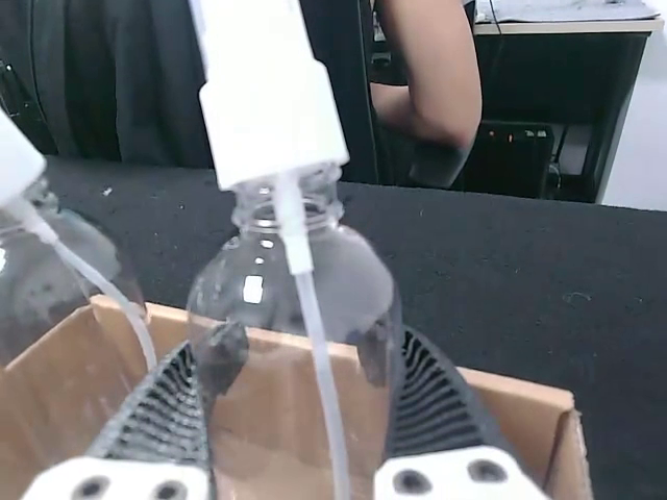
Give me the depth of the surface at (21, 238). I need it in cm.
9.5 cm
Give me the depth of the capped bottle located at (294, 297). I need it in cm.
9.4 cm
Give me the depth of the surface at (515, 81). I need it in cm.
135.5 cm
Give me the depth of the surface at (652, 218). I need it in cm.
25.4 cm
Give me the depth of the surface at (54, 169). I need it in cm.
37.8 cm
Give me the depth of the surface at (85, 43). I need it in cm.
35.3 cm
